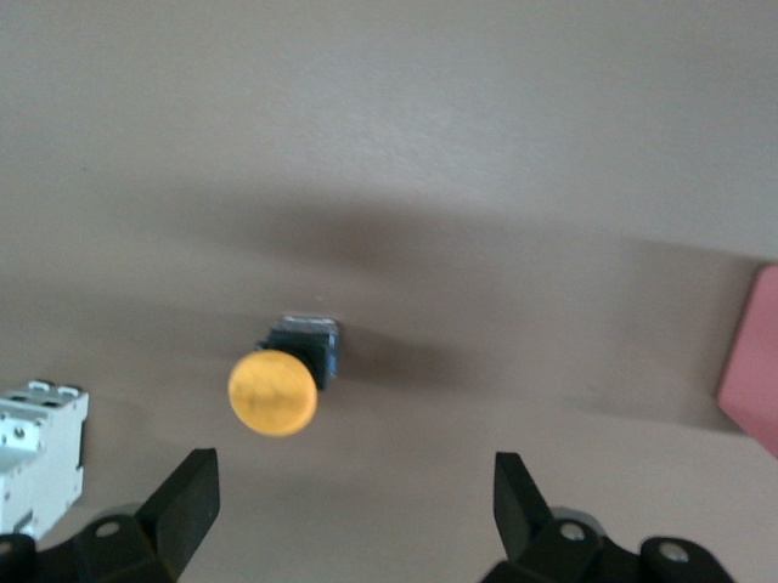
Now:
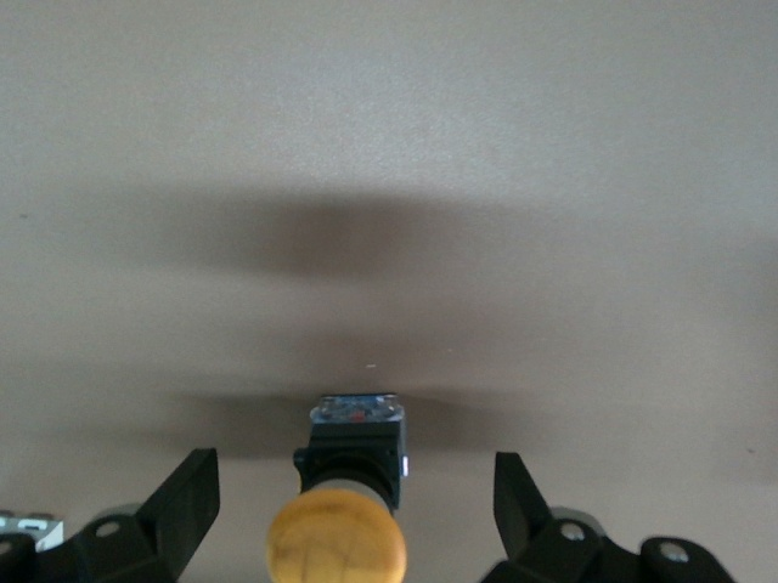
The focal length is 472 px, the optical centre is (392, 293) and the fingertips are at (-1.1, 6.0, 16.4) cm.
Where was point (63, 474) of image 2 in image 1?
[92, 358]
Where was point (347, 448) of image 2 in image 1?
[291, 342]
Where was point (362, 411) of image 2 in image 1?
[308, 327]
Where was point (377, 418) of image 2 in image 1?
[317, 332]
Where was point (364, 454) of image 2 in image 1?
[303, 346]
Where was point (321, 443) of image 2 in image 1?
[275, 339]
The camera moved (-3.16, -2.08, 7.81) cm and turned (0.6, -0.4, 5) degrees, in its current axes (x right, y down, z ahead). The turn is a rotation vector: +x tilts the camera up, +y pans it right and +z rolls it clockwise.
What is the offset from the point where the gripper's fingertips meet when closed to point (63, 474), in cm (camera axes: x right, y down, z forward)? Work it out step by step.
In image 1: (92, 358)
Lens distortion: small
Corrected for the turn = (92, 358) rotated by (-0.6, 0.4, -5) degrees = (103, 388)
Disparity in y = 388 - 474 = -86 px
Pixels from centre = 388 - 293 = 95 px
Depth = (focal length * move down - pixels from centre * move ahead) / disparity = (472 * (-2.08) - 95 * 7.81) / (-86) = (-981.76 - 741.95) / (-86) = -1723.71 / (-86) = 20.0 cm
Right of the camera ≈ -14.1 cm
Down from the camera ≈ 7.8 cm
From the fingertips = (right, down, depth) - fingertips = (-14.1, 7.8, 20.0) - (-1.1, 6.0, 16.4) = (-13.0, 1.8, 3.6) cm
Between the fingers? no
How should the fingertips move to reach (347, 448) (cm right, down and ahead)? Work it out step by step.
In image 1: (291, 342)
Lens distortion: small
Corrected for the turn = (291, 342) rotated by (-0.6, 0.4, -5) degrees = (299, 355)
Disparity in y = 355 - 448 = -93 px
Pixels from centre = 355 - 293 = 62 px
Depth = (focal length * move down - pixels from centre * move ahead) / disparity = (472 * (-2.08) - 62 * 7.81) / (-93) = (-981.76 - 484.22) / (-93) = -1465.98 / (-93) = 15.8 cm
Right of the camera = (x - centre x) * depth / focal length = (347 - 392) * 15.8 / 472 = -1.5 cm
Down from the camera = (y - centre y) * depth / focal length = (448 - 293) * 15.8 / 472 = 5.2 cm
From the fingertips = (right, down, depth) - fingertips = (-1.5, 5.2, 15.8) - (-1.1, 6.0, 16.4) = (-0.4, -0.8, -0.6) cm
Between the fingers? yes
